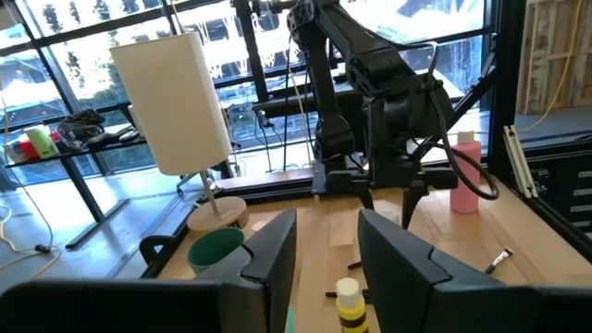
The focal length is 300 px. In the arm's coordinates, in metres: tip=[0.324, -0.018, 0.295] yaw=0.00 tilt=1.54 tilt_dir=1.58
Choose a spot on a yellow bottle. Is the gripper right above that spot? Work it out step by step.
Yellow bottle: at (350, 299)
Going straight down, the gripper lands: below the picture
Gap right in the picture: about 0.012 m
Gap up in the picture: about 0.165 m
Picture right, in the arm's axes = (cos(yaw), sin(yaw)) = (cos(0.00), sin(0.00)) = (1.000, 0.000)
Picture up, in the arm's axes = (-sin(yaw), cos(yaw)) = (0.000, 1.000)
Move = gap right * picture right + gap up * picture up = 0.012 * (1.000, 0.000) + 0.165 * (0.000, 1.000) = (0.012, 0.165) m
Goal = tip + move = (0.324, -0.018) + (0.012, 0.165) = (0.336, 0.147) m
Distance to move = sqrt(0.012^2 + 0.165^2) = 0.165 m
Lined up (within 0.02 m)? 0.165 >= 0.02, so no
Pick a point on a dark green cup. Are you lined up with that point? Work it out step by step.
Dark green cup: at (210, 249)
Going straight down, the gripper lands: below the picture
Gap right in the picture: about -0.180 m
Gap up in the picture: about 0.281 m
Picture right, in the arm's axes = (cos(yaw), sin(yaw)) = (cos(0.00), sin(0.00)) = (1.000, 0.000)
Picture up, in the arm's axes = (-sin(yaw), cos(yaw)) = (0.000, 1.000)
Move = gap right * picture right + gap up * picture up = -0.180 * (1.000, 0.000) + 0.281 * (0.000, 1.000) = (-0.180, 0.281) m
Goal = tip + move = (0.324, -0.018) + (-0.180, 0.281) = (0.144, 0.263) m
Distance to move = sqrt((-0.180)^2 + 0.281^2) = 0.334 m
Lined up (within 0.02 m)? 0.334 >= 0.02, so no
